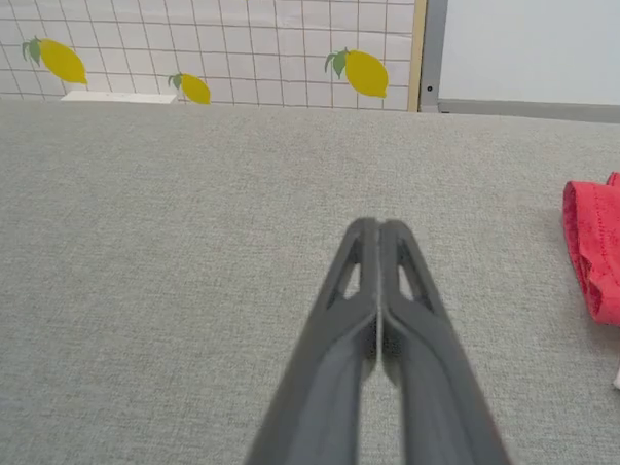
Which is nearest the camera out of the surface at (125,73) and the surface at (584,321)?
=> the surface at (584,321)
Tell me which of the surface at (219,267) and the surface at (59,173) sits nearer to the lens.
=> the surface at (219,267)
What distance is there between the surface at (584,321) and the surface at (163,274)? No need to be exact.
=> 225mm
